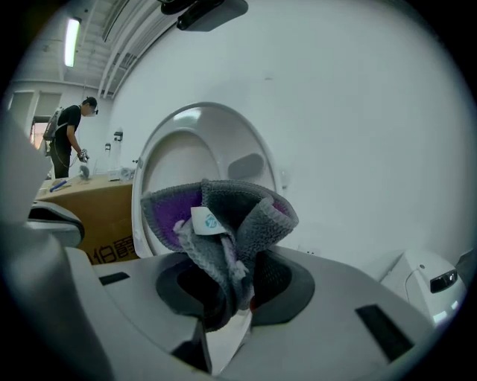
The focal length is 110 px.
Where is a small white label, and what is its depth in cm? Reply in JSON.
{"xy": [206, 224], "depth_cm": 6.6}
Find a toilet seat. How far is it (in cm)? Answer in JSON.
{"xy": [204, 141], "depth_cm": 14.5}
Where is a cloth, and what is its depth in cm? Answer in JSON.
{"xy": [227, 251], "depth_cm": 6.9}
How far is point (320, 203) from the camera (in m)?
0.275
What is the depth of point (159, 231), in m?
0.065
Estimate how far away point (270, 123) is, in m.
0.309
